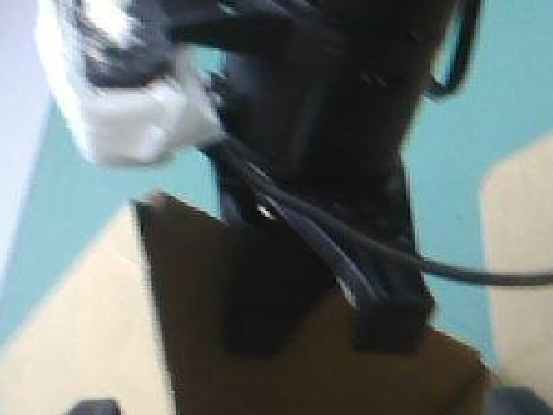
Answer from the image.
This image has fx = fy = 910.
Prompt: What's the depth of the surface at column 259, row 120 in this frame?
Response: Roughly 0.259m from the viewpoint.

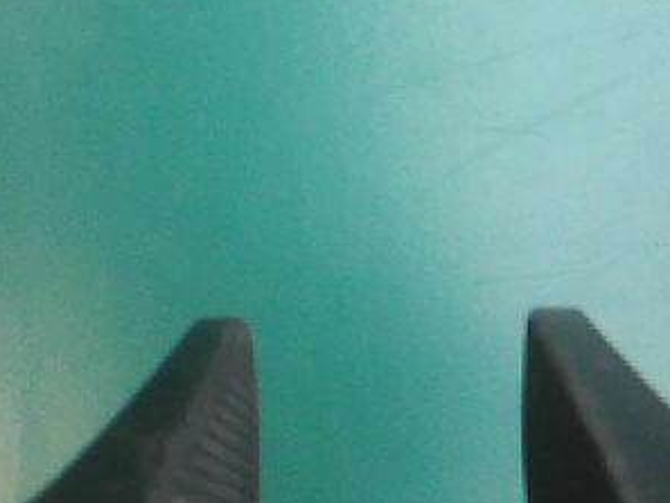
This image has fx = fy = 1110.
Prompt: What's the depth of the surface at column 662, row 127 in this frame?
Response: Roughly 0.269m from the viewpoint.

